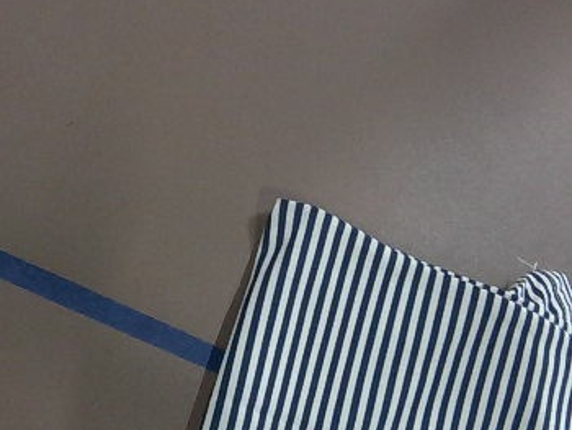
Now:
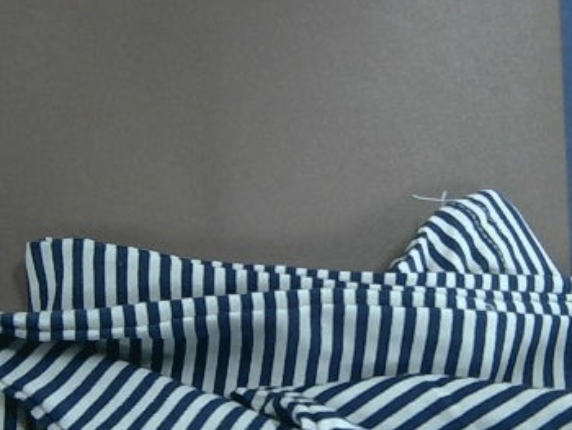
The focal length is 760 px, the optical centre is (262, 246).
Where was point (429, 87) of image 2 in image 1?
[535, 194]
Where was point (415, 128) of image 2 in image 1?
[522, 216]
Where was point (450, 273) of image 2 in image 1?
[534, 309]
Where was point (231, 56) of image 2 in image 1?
[419, 130]
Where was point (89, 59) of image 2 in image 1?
[332, 100]
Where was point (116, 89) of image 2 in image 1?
[345, 124]
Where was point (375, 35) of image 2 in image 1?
[509, 150]
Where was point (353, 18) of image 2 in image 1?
[498, 135]
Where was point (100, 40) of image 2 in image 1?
[342, 90]
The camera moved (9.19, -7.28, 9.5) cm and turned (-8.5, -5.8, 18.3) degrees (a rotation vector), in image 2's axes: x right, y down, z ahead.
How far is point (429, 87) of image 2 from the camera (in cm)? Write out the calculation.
Same point in image 1: (535, 194)
Lens distortion: small
With the camera's turn undone = (535, 194) rotated by (8.5, 5.8, -18.3) degrees = (583, -27)
Disparity in x = 583 − 429 = 154 px
Pixels from centre = 583 − 262 = 321 px
Depth = (focal length × move right − pixels from centre × move ahead) ÷ disparity = (760 × 9.19 − 321 × 9.5) ÷ 154 = (6984.4 − 3049.5) ÷ 154 = 3934.9 ÷ 154 = 25.6 cm
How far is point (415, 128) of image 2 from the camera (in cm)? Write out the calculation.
Same point in image 1: (522, 216)
Lens distortion: small
With the camera's turn undone = (522, 216) rotated by (8.5, 5.8, -18.3) degrees = (575, 1)
Disparity in x = 575 − 415 = 160 px
Pixels from centre = 575 − 262 = 313 px
Depth = (focal length × move right − pixels from centre × move ahead) ÷ disparity = (760 × 9.19 − 313 × 9.5) ÷ 160 = (6984.4 − 2973.5) ÷ 160 = 4010.9 ÷ 160 = 25.1 cm
